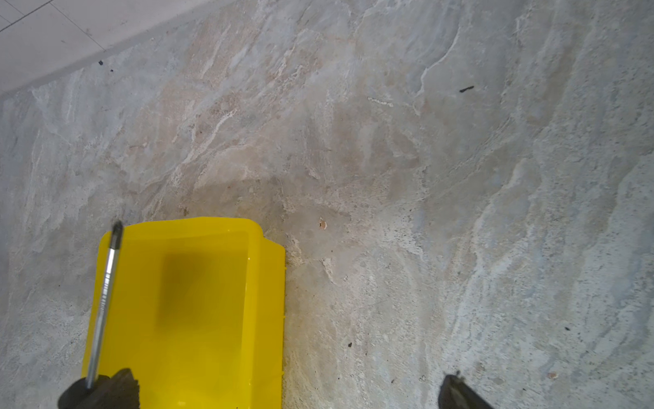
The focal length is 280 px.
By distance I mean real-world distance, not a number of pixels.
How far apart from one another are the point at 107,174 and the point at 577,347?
54.4 cm

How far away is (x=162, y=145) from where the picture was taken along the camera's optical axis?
363 mm

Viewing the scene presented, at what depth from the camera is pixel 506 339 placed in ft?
0.69

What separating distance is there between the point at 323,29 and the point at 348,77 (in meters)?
0.07

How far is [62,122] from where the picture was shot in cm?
45.0

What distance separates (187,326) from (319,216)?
18.4cm

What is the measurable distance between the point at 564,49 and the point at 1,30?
0.76m

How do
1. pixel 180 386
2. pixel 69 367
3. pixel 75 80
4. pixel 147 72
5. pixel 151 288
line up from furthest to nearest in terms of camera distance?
pixel 75 80
pixel 147 72
pixel 69 367
pixel 151 288
pixel 180 386

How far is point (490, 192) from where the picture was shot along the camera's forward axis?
24.0 centimetres

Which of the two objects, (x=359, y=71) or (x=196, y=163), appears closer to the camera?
(x=359, y=71)

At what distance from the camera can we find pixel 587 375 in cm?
19.5

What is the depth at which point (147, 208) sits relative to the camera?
0.34 m

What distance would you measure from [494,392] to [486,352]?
0.084 feet

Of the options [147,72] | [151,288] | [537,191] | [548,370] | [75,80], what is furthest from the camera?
[75,80]

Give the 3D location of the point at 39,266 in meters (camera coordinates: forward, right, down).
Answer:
(0.381, -0.449, 0.090)

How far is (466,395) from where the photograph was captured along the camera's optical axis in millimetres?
84

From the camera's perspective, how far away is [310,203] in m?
0.28

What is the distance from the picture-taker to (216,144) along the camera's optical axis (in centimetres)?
33.6

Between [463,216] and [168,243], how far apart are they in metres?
0.27

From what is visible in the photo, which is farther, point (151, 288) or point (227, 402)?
point (151, 288)

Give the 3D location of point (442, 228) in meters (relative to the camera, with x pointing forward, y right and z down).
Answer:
(0.242, 0.095, 0.021)

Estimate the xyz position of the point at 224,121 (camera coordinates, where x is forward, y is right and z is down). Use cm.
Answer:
(34.1, -12.9, -9.5)

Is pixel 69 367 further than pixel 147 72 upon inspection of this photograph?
No
